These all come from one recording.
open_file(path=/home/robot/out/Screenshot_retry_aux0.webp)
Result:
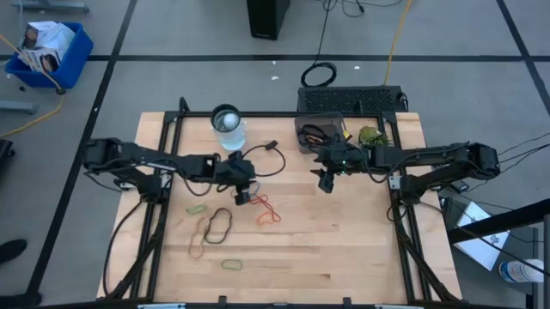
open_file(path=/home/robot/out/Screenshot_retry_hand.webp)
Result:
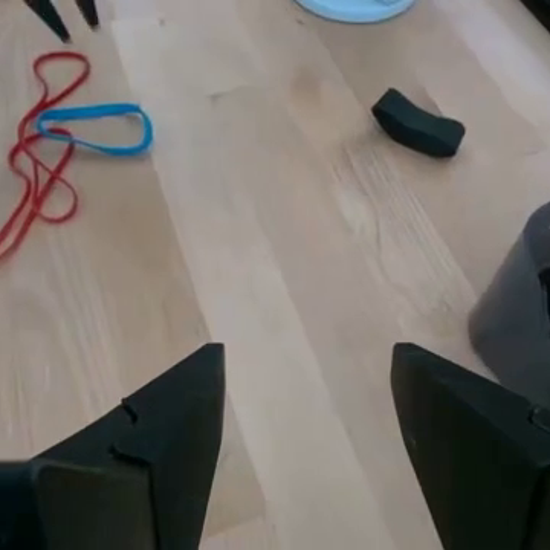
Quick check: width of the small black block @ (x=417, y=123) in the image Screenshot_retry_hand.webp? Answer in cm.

2.3 cm

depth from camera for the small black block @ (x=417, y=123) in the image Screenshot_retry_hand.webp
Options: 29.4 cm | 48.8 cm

29.4 cm

